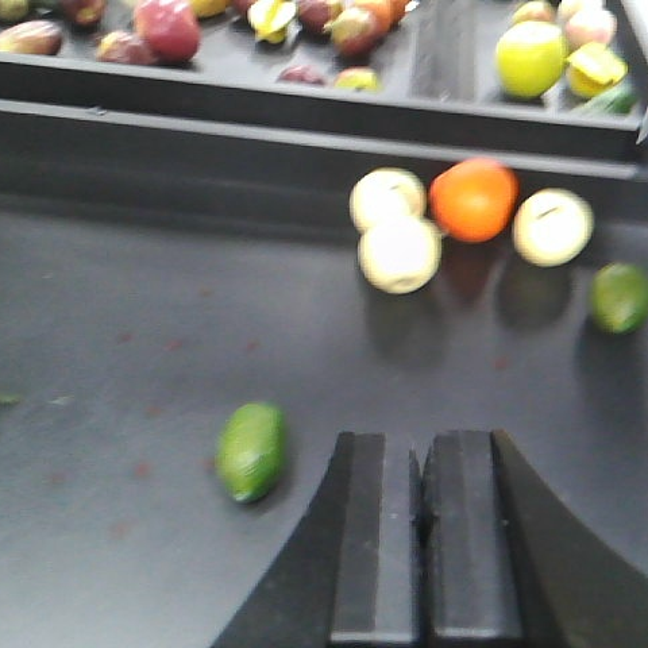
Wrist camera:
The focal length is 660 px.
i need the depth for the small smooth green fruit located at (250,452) ~20.0 in
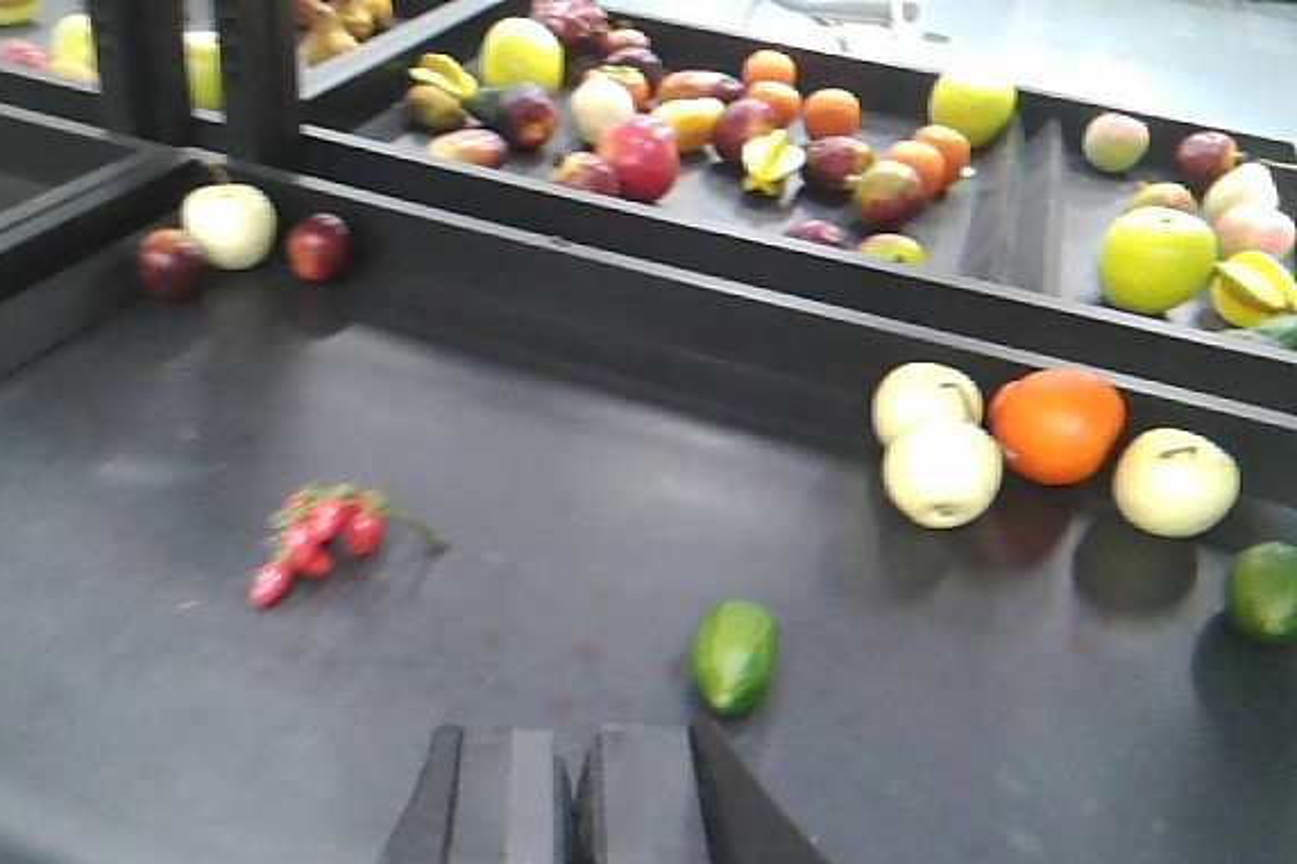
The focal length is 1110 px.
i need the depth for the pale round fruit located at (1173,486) ~32.5 in
